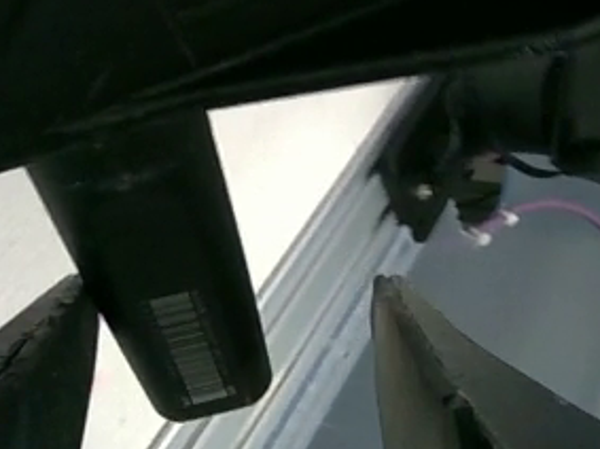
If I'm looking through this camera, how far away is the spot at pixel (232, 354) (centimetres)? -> It's roughly 14.7 centimetres from the lens.
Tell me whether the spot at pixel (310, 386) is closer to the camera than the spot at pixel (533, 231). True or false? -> True
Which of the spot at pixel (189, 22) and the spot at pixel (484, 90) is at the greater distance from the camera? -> The spot at pixel (484, 90) lies farther out.
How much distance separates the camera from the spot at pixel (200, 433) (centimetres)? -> Close to 37.8 centimetres.
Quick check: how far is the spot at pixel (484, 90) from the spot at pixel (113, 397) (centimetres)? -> Somewhere around 28.2 centimetres.
